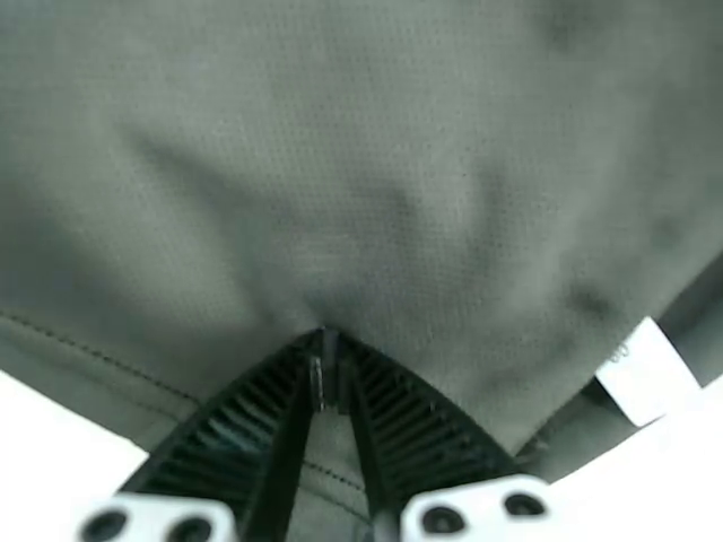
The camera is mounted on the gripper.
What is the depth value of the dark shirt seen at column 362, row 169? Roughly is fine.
109 mm.
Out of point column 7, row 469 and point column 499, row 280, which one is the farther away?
Point column 7, row 469.
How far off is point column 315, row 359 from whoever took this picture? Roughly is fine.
116 mm.
